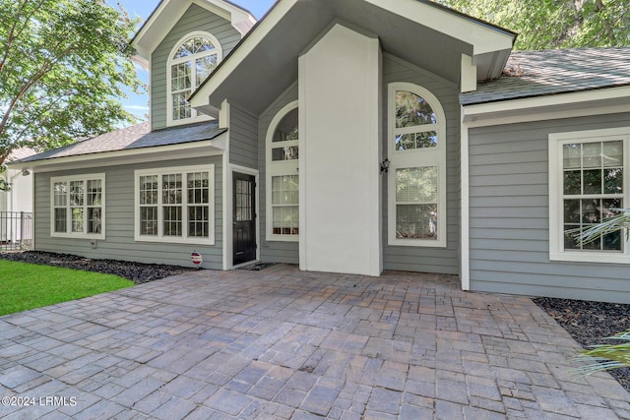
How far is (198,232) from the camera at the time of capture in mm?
6660

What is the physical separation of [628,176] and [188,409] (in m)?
5.69

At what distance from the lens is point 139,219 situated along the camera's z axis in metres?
7.28

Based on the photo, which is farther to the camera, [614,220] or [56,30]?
[56,30]

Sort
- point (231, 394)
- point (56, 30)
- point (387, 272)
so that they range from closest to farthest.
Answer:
point (231, 394), point (387, 272), point (56, 30)

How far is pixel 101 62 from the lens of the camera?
33.7 feet

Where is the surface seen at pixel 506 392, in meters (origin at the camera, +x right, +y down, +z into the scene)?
(1.38, 1.32, 2.06)

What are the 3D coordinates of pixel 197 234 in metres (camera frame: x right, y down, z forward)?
(-2.75, 0.57, 6.67)

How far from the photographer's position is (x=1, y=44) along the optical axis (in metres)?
8.40

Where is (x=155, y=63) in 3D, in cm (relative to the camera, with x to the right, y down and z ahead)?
(-454, -416, 810)

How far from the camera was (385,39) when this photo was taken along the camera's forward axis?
18.5 ft

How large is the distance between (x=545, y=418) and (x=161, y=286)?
17.2 ft

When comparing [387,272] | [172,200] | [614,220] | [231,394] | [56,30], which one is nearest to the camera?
[614,220]

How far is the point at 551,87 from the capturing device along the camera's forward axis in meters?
4.04

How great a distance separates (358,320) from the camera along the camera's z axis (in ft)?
11.2

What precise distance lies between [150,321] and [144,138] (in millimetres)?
5935

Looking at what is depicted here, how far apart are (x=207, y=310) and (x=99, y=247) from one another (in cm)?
607

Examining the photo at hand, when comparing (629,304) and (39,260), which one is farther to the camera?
(39,260)

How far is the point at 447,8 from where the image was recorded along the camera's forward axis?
14.1ft

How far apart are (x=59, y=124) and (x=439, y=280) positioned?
1437 centimetres

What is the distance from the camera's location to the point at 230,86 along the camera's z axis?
239 inches

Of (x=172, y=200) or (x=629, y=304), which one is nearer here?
(x=629, y=304)

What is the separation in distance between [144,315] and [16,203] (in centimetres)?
1422
